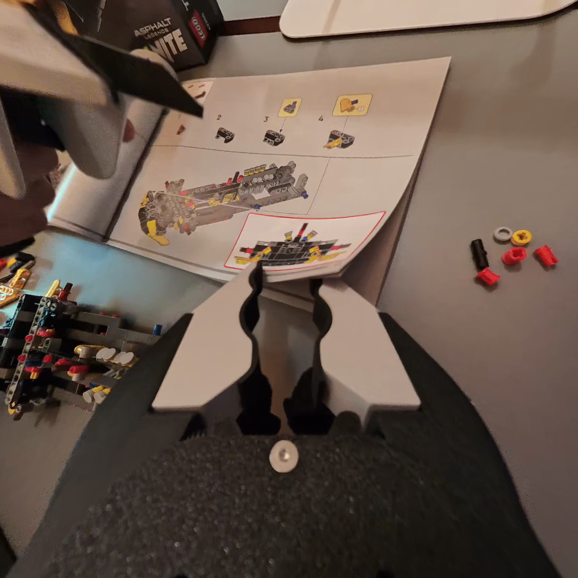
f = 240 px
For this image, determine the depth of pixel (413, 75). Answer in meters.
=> 0.172 meters.
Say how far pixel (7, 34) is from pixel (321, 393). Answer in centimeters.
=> 12.5 centimeters.
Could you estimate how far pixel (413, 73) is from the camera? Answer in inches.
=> 6.8 inches.
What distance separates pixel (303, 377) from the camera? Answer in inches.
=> 5.9 inches.
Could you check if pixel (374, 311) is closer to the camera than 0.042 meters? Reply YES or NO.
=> NO.
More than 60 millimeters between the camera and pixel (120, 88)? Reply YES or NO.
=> YES.
